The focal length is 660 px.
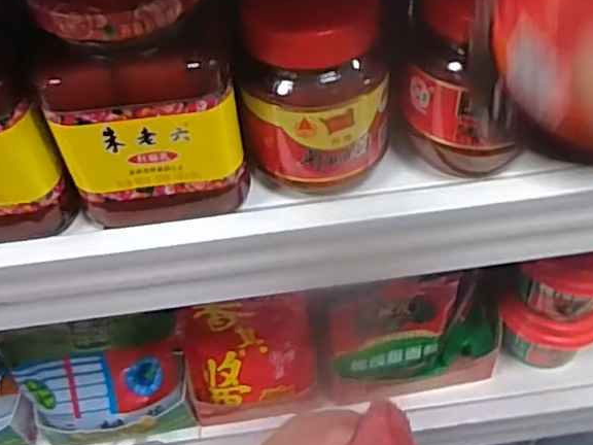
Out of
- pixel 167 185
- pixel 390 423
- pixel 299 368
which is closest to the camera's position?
pixel 390 423

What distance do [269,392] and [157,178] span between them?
313 mm

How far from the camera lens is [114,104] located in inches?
12.18

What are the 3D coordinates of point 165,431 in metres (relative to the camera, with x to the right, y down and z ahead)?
(-0.119, 0.188, 0.604)

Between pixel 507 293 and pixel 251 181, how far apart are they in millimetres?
301

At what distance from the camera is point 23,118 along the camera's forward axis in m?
0.327

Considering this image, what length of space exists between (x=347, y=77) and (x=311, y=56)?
0.027 metres

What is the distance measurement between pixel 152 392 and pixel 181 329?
5.9cm

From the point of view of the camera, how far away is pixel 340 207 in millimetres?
394

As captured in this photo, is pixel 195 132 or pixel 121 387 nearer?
pixel 195 132

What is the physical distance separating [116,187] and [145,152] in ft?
0.099

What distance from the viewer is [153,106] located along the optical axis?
0.316m

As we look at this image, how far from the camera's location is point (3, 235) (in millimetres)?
383

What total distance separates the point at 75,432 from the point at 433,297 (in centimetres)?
32.8

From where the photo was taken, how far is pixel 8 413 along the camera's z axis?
604mm

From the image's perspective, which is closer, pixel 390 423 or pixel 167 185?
pixel 390 423

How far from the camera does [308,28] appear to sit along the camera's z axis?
0.323 meters

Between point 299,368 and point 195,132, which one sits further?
point 299,368

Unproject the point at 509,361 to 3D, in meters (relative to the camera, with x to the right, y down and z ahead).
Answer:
(0.205, 0.133, 0.634)

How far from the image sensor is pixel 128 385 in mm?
565

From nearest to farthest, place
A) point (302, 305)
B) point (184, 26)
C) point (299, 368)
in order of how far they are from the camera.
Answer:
point (184, 26)
point (302, 305)
point (299, 368)

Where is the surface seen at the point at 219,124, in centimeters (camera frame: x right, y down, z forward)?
(-3.9, -5.1, 33.8)

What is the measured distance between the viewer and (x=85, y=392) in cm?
56.8
